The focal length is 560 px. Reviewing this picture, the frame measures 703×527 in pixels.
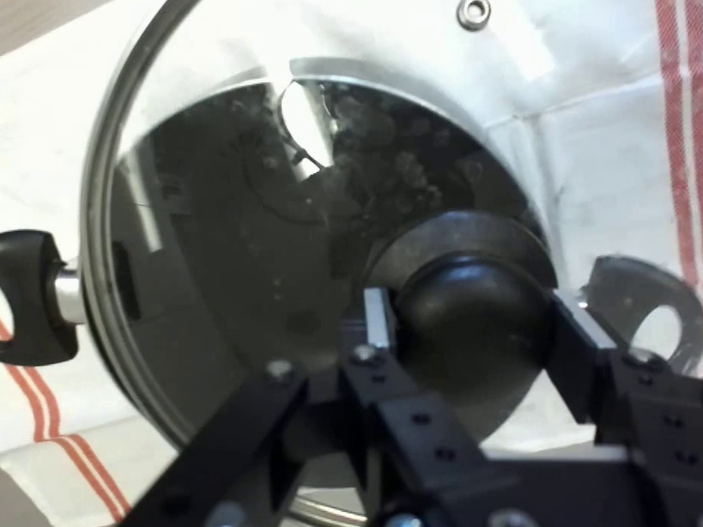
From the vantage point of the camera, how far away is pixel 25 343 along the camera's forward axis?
31.1cm

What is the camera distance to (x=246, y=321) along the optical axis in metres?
0.212

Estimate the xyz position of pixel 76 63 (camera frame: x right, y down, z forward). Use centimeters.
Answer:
(-16.7, -12.2, 34.2)

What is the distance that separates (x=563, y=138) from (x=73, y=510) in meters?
0.543

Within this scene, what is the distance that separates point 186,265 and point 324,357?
6.2cm

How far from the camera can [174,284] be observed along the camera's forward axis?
0.207 metres

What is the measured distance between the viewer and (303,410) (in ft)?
0.366

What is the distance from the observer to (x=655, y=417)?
9.7 centimetres

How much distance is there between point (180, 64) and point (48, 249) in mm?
132

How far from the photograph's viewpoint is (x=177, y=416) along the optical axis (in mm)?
223

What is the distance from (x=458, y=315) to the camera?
0.150 m

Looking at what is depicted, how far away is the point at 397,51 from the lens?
325 millimetres

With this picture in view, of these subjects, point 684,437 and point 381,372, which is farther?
point 381,372

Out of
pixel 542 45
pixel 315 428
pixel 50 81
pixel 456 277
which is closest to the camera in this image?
pixel 315 428

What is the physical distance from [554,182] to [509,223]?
21.0cm

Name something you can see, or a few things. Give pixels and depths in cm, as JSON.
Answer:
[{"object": "black knob", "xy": [475, 299], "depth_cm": 14.9}]

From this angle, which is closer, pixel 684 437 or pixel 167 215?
pixel 684 437

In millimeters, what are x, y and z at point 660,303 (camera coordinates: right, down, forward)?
(147, 19, 263)
